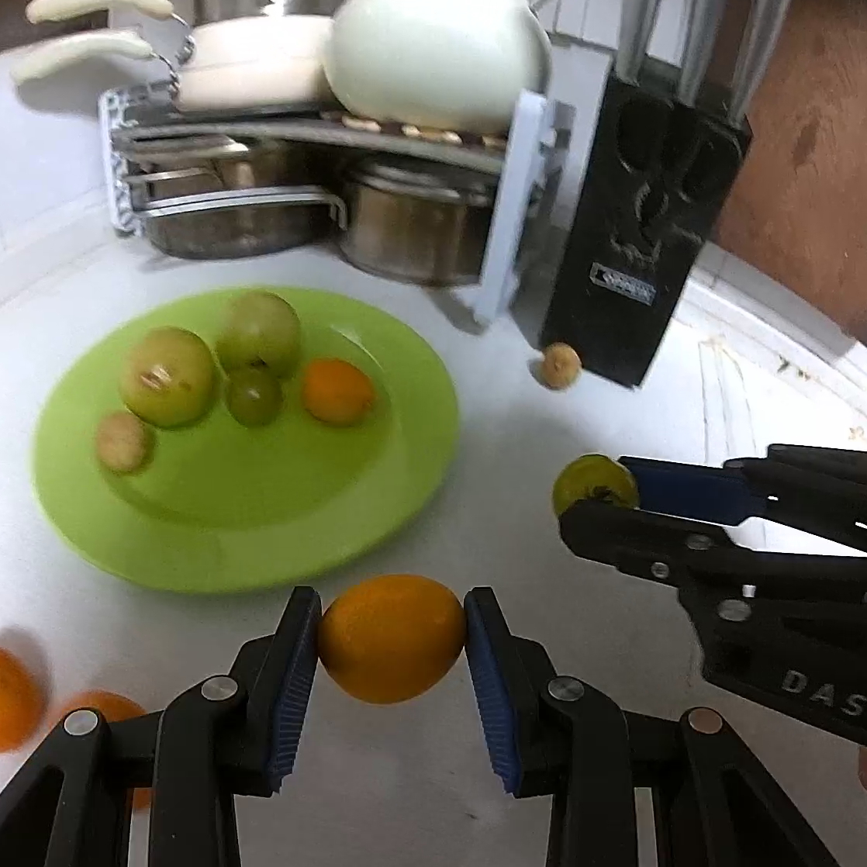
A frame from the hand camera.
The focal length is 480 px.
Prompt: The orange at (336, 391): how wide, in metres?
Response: 0.037 metres

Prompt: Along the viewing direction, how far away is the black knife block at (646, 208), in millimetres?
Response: 221 millimetres

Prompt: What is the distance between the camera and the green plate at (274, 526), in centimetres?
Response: 18.8 centimetres

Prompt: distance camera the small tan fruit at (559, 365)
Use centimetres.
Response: 27.7 centimetres

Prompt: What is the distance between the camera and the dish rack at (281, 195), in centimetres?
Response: 31.2 centimetres

